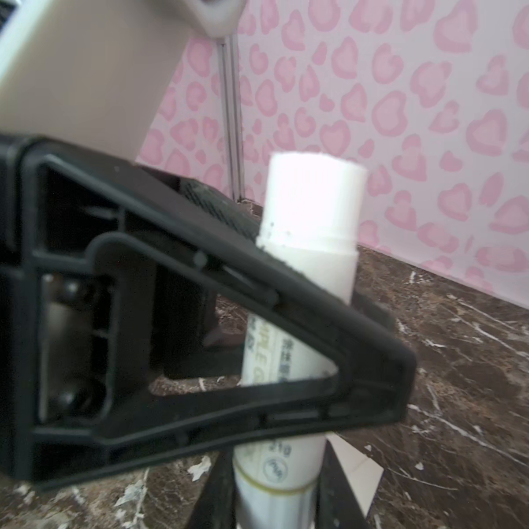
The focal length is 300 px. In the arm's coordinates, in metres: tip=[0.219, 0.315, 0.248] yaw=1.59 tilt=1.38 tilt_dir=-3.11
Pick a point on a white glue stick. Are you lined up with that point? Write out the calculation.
White glue stick: at (317, 184)
Going straight down, the gripper lands at: (268, 434)
Gap right in the image ~ 0.013 m
Gap up in the image ~ 0.018 m
Image right, in the arm's axes = (cos(yaw), sin(yaw)) = (cos(1.59), sin(1.59)) = (-0.019, 1.000)
Image up, in the arm's axes = (-sin(yaw), cos(yaw)) = (-1.000, -0.019)
Move = gap right * image right + gap up * image up = 0.013 * (-0.019, 1.000) + 0.018 * (-1.000, -0.019) = (-0.018, 0.013) m
Target = tip + move = (0.219, 0.315) + (-0.018, 0.013) = (0.201, 0.328) m
Length of the move = sqrt((-0.018)**2 + 0.013**2) = 0.022 m
Lined up (within 0.02 m)? 0.022 >= 0.02, so no
